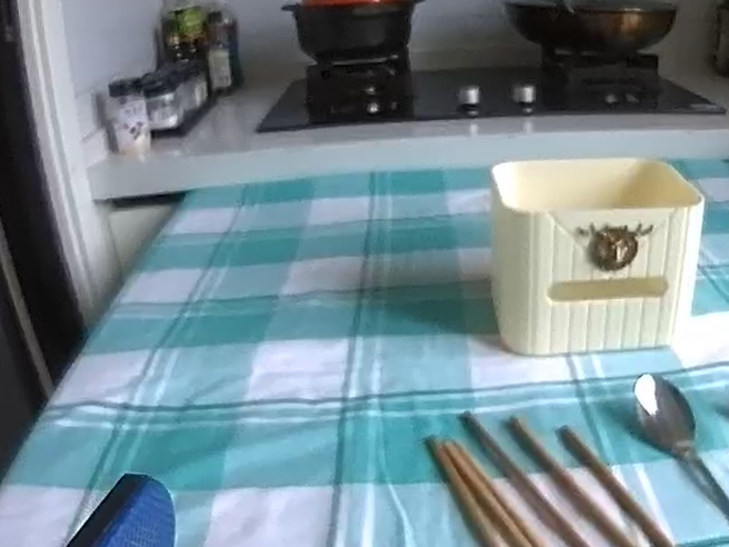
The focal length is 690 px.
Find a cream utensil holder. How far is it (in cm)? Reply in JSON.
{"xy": [595, 240], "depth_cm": 50.8}
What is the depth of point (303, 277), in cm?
69.7
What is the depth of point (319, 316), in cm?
62.2
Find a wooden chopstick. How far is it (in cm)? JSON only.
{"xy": [657, 536], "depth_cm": 37.1}
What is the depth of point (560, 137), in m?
0.951
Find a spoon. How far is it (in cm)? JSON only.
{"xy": [662, 411], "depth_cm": 45.8}
